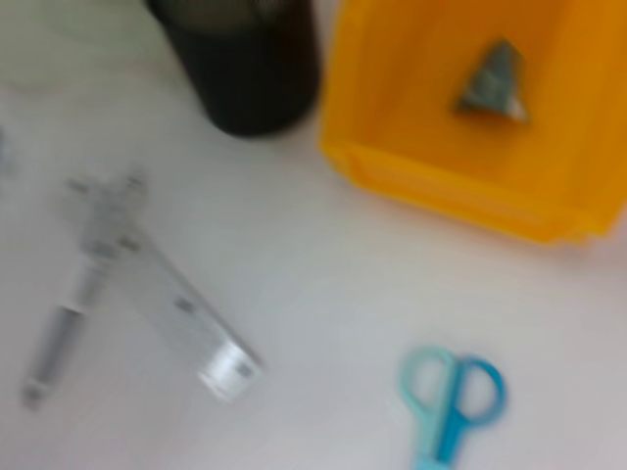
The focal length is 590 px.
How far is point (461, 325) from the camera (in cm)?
30.1
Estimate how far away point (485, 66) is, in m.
0.334
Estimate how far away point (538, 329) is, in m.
0.299
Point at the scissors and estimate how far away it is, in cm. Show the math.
Position in the image: (443, 423)
Edges: (412, 412), (506, 395)
Apparent size = √((506 − 412)² + (412 − 395)²) = 96 px
True size ≈ 4.6 cm
Depth = focal length × true size ÷ apparent size = 590 × 4.6 ÷ 96 = 28.3 cm
